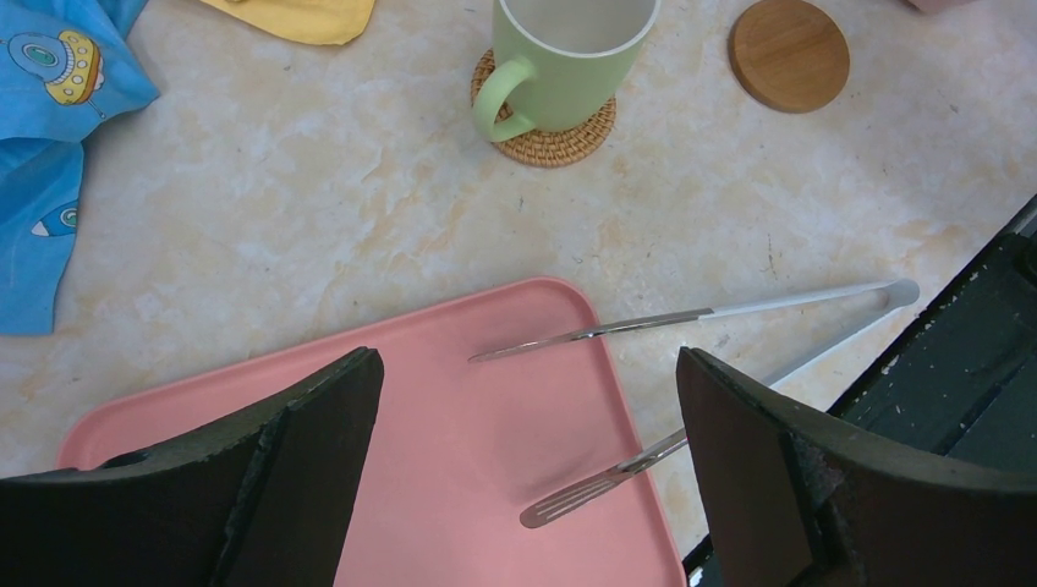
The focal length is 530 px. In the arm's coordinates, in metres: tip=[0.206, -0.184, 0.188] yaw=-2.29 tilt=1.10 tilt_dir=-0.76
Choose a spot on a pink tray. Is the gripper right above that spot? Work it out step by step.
Pink tray: pixel (498, 428)
Where the gripper would land: (503, 391)
Offset right in the picture ≈ -0.002 m
Offset up in the picture ≈ -0.022 m
Picture right, in the arm's axes = (cos(yaw), sin(yaw)) = (cos(-2.29), sin(-2.29)) = (-0.659, -0.752)
Picture up, in the arm's axes = (-sin(yaw), cos(yaw)) = (0.752, -0.659)
Move = offset right · picture right + offset up · picture up = -0.002 · (-0.659, -0.752) + (-0.022) · (0.752, -0.659) = (-0.015, 0.016) m
New position = tip + move = (0.206, -0.184) + (-0.015, 0.016) = (0.191, -0.168) m
Length of the move = √((-0.015)² + 0.016²) = 0.022 m
Lined up (within 0.02 m)? 0.022 ≥ 0.02, so no
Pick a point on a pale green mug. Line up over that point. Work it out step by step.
Pale green mug: pixel (552, 27)
Where the gripper would land: (503, 391)
Offset right in the picture ≈ 0.027 m
Offset up in the picture ≈ 0.223 m
Picture right, in the arm's axes = (cos(yaw), sin(yaw)) = (cos(-2.29), sin(-2.29)) = (-0.659, -0.752)
Picture up, in the arm's axes = (-sin(yaw), cos(yaw)) = (0.752, -0.659)
Move = offset right · picture right + offset up · picture up = 0.027 · (-0.659, -0.752) + 0.223 · (0.752, -0.659) = (0.150, -0.167) m
New position = tip + move = (0.206, -0.184) + (0.150, -0.167) = (0.356, -0.351) m
Length of the move = √(0.150² + (-0.167)²) = 0.224 m
Lined up before the move (within 0.02 m)? 0.224 ≥ 0.02, so no
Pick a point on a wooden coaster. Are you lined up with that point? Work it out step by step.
Wooden coaster: pixel (790, 51)
Where the gripper would land: (503, 391)
Offset right in the picture ≈ 0.205 m
Offset up in the picture ≈ 0.242 m
Picture right, in the arm's axes = (cos(yaw), sin(yaw)) = (cos(-2.29), sin(-2.29)) = (-0.659, -0.752)
Picture up, in the arm's axes = (-sin(yaw), cos(yaw)) = (0.752, -0.659)
Move = offset right · picture right + offset up · picture up = 0.205 · (-0.659, -0.752) + 0.242 · (0.752, -0.659) = (0.047, -0.314) m
New position = tip + move = (0.206, -0.184) + (0.047, -0.314) = (0.253, -0.498) m
Length of the move = √(0.047² + (-0.314)²) = 0.317 m
Lined up (within 0.02 m)? 0.317 ≥ 0.02, so no
